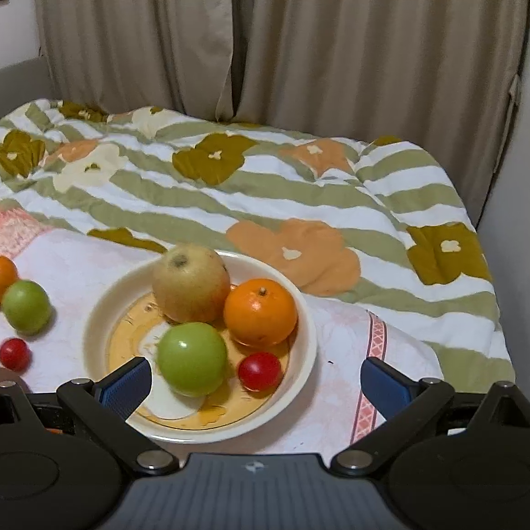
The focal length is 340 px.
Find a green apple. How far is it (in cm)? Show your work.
Location: (192, 358)
Edges: (169, 327), (217, 389)
Span in the image = sqrt((217 - 169)^2 + (389 - 327)^2) = 78 px
Actual span ≈ 5.8 cm
Depth = focal length * actual span / span in the image = 340 * 5.8 / 78 = 25.3 cm
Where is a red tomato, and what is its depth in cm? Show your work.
Location: (260, 372)
Edges: (240, 381), (279, 361)
Span in the image = sqrt((279 - 240)^2 + (381 - 361)^2) = 44 px
Actual span ≈ 3.4 cm
Depth = focal length * actual span / span in the image = 340 * 3.4 / 44 = 26.3 cm
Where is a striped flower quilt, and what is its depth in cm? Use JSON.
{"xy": [249, 182], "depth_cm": 83.7}
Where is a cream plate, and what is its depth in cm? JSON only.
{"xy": [301, 365], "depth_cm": 25.5}
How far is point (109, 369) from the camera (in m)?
0.268
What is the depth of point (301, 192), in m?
0.796
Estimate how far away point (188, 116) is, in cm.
127.3
